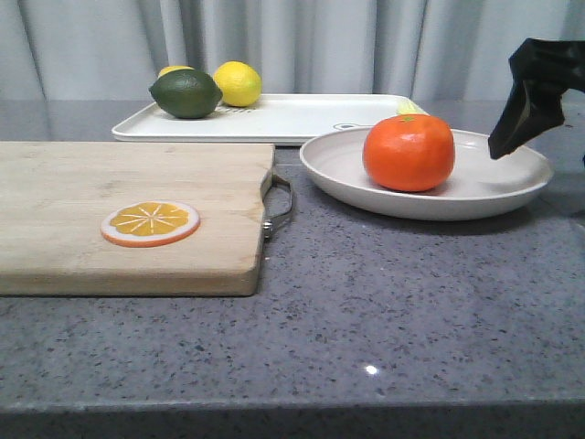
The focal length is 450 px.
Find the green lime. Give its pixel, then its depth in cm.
(183, 93), 57.4 cm
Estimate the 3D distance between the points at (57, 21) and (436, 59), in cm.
62.4
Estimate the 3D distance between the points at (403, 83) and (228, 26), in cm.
30.5
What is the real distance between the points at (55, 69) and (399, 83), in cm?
57.4
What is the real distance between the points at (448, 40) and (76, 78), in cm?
62.3
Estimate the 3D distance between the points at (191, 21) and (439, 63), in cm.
44.2
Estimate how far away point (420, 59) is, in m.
0.741
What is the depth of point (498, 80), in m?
0.783
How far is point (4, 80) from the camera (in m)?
0.732
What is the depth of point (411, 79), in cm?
75.0
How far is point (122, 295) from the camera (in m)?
0.234
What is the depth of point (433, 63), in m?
0.743
